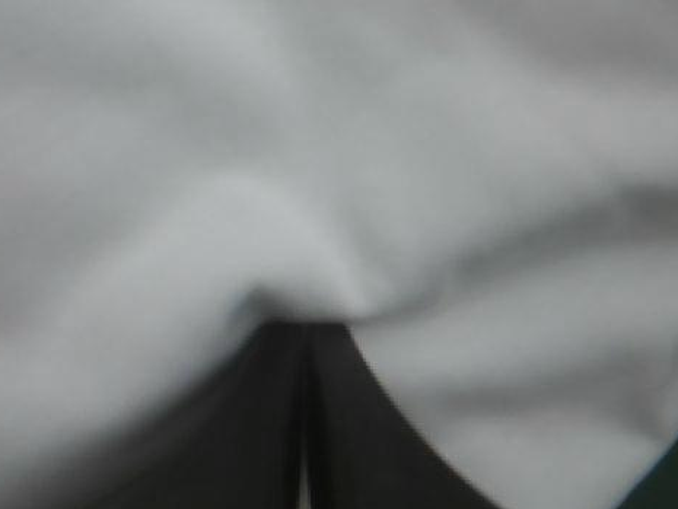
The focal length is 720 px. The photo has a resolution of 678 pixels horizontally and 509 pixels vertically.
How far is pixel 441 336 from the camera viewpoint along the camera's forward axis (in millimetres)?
134

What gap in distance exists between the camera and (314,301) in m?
0.118

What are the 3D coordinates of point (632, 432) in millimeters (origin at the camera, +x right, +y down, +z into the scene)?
(62, 37, 162)

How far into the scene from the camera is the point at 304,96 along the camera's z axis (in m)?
0.115

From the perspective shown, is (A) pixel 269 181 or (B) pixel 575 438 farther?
(B) pixel 575 438

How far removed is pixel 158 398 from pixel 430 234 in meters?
0.054

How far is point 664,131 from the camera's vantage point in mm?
151

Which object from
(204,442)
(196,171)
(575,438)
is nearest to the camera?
(204,442)

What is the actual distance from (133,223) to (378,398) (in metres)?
0.043

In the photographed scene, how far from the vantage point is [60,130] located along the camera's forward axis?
0.317ft

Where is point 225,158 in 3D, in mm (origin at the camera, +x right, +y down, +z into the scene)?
(-18, -15, 110)

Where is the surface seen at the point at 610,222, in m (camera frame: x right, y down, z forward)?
(0.055, -0.007, 0.150)

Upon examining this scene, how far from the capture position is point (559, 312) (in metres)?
0.147

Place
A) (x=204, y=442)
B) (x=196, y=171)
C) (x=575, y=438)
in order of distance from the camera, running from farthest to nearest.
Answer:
1. (x=575, y=438)
2. (x=196, y=171)
3. (x=204, y=442)

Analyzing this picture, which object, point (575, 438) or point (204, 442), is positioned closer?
point (204, 442)

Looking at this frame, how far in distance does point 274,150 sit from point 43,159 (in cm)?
3.5

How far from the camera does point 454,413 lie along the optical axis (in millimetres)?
138

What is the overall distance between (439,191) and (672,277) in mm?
64

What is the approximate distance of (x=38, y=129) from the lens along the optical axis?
9.5 cm

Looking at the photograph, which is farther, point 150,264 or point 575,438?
point 575,438

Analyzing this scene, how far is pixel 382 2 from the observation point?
122 mm

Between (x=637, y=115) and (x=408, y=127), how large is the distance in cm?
5.3
